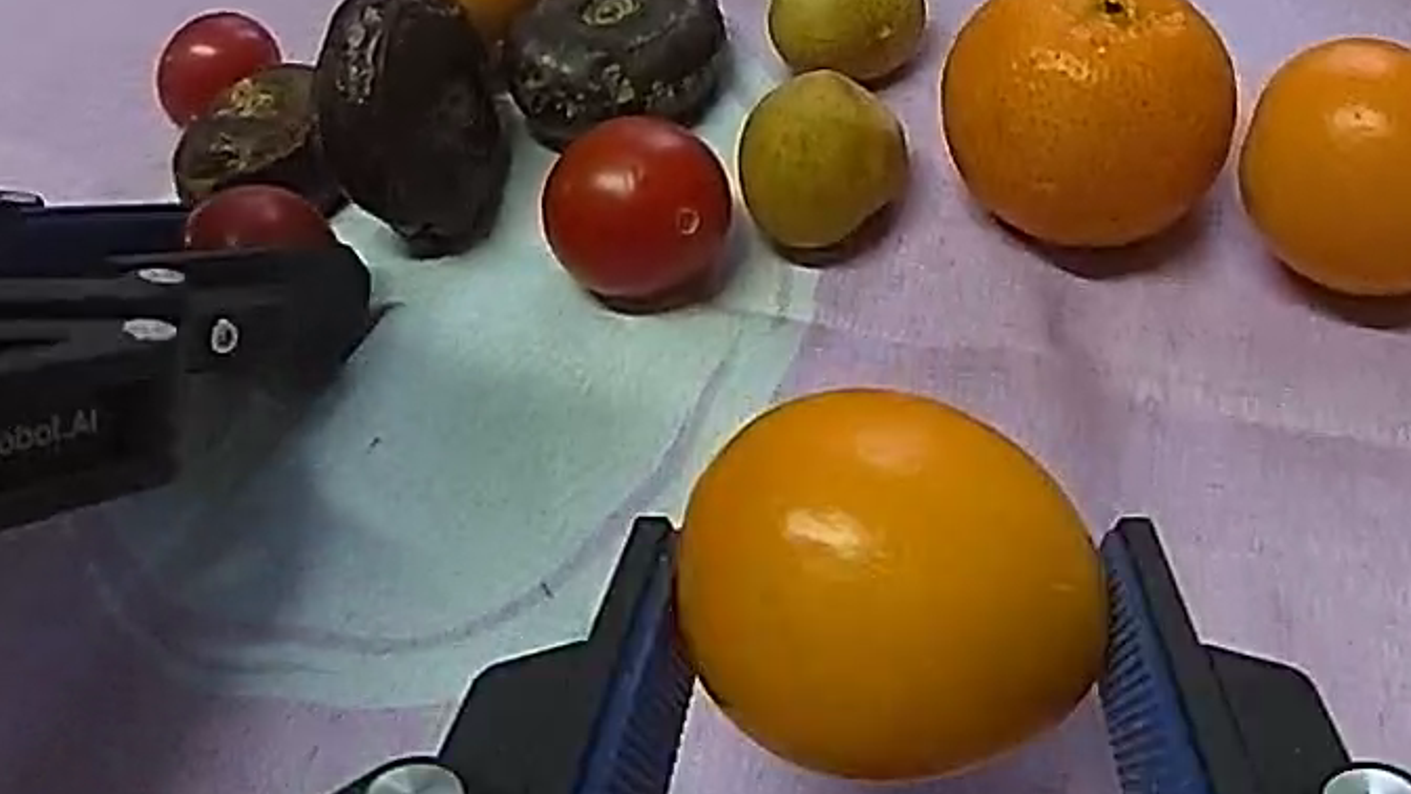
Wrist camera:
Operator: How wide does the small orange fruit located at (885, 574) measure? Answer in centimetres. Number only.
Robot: 3.6
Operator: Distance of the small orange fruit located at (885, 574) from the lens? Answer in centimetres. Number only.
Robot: 10.1
